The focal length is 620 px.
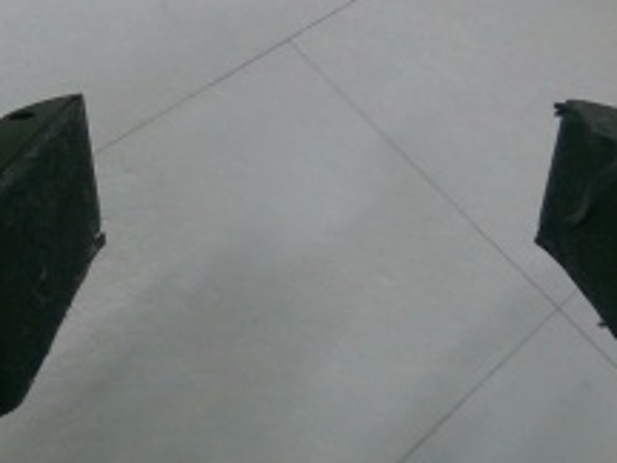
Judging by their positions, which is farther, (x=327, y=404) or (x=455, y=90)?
(x=455, y=90)

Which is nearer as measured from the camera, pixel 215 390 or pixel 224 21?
pixel 215 390

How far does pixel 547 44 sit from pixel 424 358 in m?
0.096

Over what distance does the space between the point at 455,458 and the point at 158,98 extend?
104 millimetres

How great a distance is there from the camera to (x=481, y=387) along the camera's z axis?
130 millimetres

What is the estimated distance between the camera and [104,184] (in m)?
0.139

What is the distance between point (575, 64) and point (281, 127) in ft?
0.271

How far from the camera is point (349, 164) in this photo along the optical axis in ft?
0.485

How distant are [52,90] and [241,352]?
80 millimetres

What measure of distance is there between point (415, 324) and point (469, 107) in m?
0.060

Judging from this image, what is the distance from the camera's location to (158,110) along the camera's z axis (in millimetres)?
149

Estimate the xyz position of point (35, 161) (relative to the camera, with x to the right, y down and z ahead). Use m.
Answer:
(-0.037, -0.009, 0.082)

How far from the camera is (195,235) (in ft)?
0.448

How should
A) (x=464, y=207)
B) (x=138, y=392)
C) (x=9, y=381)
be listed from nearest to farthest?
(x=9, y=381)
(x=138, y=392)
(x=464, y=207)

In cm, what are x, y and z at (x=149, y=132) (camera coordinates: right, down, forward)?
(-3.8, -2.4, 14.6)

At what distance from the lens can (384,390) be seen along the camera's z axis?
5.01 inches

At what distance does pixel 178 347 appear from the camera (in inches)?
4.97

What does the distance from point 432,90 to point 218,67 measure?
0.182 ft

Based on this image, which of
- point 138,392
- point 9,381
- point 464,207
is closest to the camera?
point 9,381

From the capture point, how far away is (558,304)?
0.139m

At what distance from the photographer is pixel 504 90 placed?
0.161 m

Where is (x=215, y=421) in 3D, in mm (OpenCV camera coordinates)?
(-18, 37, 121)

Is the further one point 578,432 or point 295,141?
point 295,141
